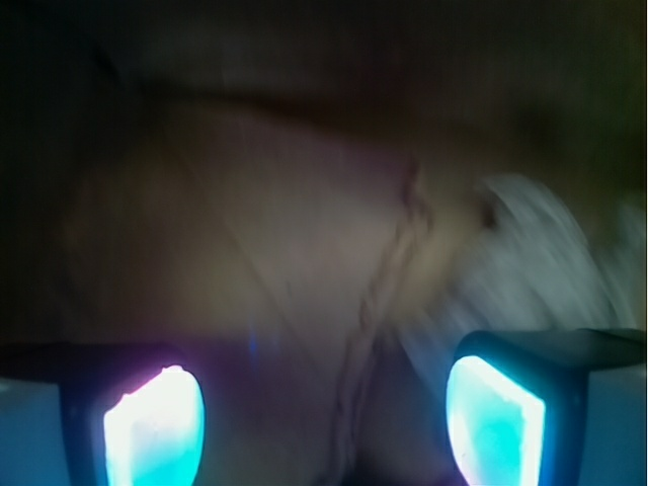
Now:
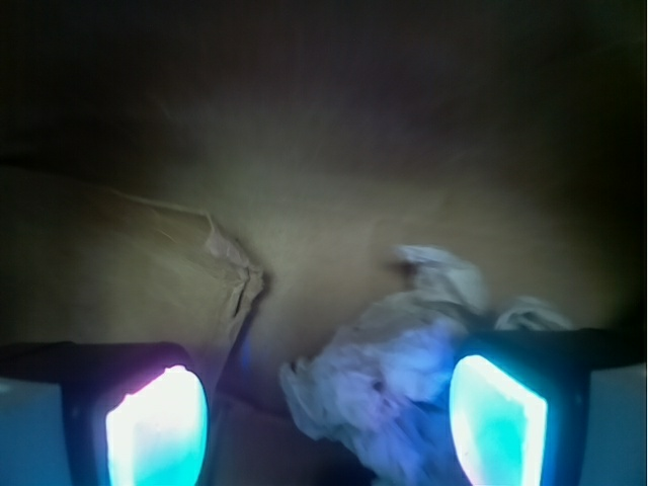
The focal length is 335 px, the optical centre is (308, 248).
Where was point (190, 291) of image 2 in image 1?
[360, 234]
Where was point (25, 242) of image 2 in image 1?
[190, 179]
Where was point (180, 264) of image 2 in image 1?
[352, 209]
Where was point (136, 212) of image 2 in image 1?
[310, 156]
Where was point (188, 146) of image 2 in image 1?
[363, 95]
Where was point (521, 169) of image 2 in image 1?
out of view
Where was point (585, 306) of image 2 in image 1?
out of view
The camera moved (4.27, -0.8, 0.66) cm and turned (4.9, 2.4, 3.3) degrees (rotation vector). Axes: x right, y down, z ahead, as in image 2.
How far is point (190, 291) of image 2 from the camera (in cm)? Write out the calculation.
In image 1: (360, 234)
Lens distortion: small
With the camera's turn undone = (360, 234) rotated by (-4.9, -2.4, -3.3) degrees = (346, 260)
Parallax in x = 346 - 190 = 156 px
Pixels from centre = 346 - 308 = 38 px
Depth = (focal length * move right - pixels from centre * move ahead) / parallax = (335 * 4.27 - 38 * 0.66) / 156 = (1430.45 - 25.08) / 156 = 1405.37 / 156 = 9.0 cm
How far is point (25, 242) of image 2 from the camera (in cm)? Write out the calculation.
In image 1: (190, 179)
Lens distortion: too large to triangulate
Estimated depth ~ 9.1 cm
